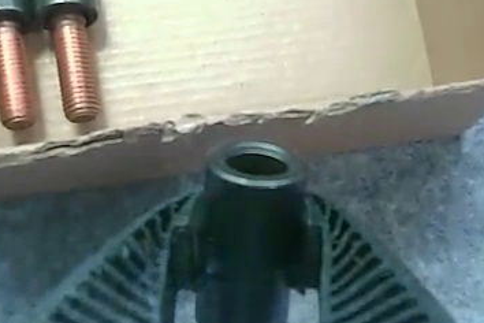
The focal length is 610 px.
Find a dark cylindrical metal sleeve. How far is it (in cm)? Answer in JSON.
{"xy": [249, 211], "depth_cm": 11.2}
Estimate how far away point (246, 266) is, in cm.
11.5
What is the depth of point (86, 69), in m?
0.175
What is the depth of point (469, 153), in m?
0.183
